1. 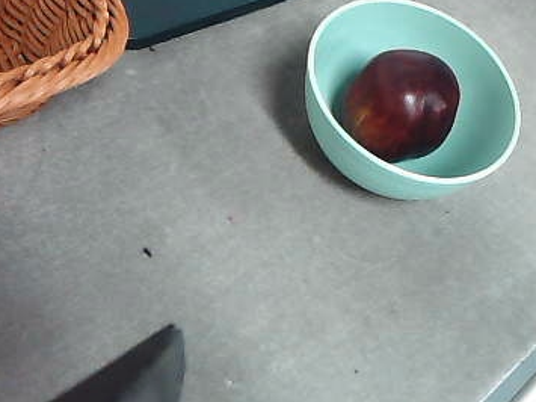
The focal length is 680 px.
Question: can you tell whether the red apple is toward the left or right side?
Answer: Right

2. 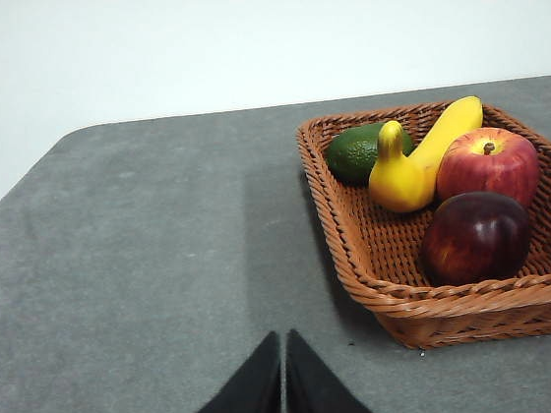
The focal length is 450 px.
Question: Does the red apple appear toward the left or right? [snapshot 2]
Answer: Right

